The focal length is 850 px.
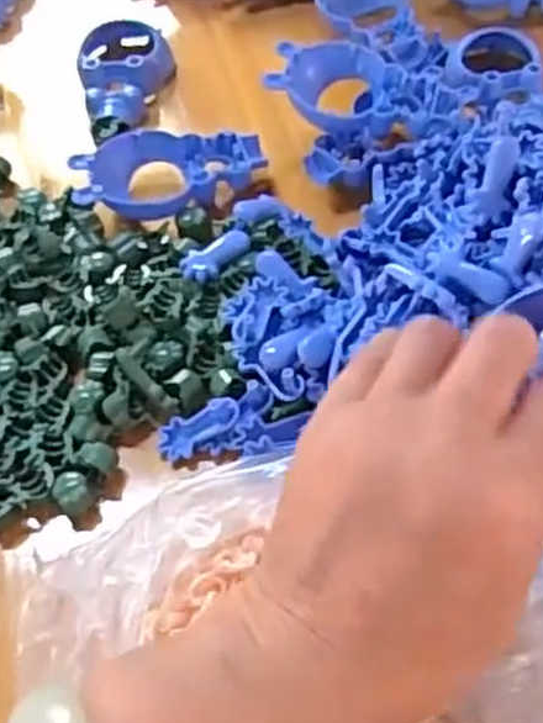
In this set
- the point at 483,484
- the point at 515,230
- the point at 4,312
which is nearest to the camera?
the point at 483,484

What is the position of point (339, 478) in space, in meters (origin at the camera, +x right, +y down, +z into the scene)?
(0.018, 0.030, 0.218)

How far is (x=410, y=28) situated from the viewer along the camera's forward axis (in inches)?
21.43

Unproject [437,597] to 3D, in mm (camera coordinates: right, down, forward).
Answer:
(40, 57, 200)

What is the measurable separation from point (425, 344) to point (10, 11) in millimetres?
507

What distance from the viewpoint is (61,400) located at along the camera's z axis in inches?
15.47

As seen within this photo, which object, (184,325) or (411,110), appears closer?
(184,325)

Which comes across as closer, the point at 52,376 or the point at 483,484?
the point at 483,484

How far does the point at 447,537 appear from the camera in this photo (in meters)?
0.201

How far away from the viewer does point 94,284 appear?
435 millimetres

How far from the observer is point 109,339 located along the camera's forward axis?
410 mm

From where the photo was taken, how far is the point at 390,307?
37.2 cm

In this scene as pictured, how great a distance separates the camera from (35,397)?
0.394 m

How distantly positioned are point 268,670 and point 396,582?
0.038m

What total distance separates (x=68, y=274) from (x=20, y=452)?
106 mm

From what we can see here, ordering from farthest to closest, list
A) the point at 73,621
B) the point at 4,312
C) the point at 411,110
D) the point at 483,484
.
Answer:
the point at 411,110 → the point at 4,312 → the point at 73,621 → the point at 483,484

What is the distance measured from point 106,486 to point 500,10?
41.4cm

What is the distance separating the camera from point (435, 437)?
0.212 m

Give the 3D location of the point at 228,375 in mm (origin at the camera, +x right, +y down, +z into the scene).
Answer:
(-19, 7, 386)

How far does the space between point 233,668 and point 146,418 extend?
0.639 ft

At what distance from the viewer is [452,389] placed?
22.0 centimetres

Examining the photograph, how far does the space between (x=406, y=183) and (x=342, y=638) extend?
11.52 inches

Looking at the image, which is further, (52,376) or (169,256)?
(169,256)
